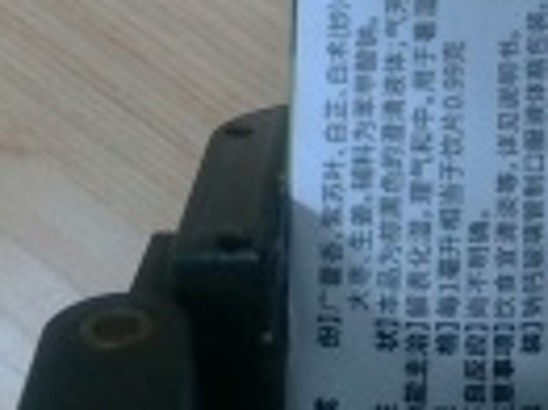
camera depth of pixel [110, 194] (meters) = 0.189
distance from pixel [207, 31] to pixel [278, 14] (meters) = 0.015
pixel [81, 144] depth (from camera) (meters) = 0.189
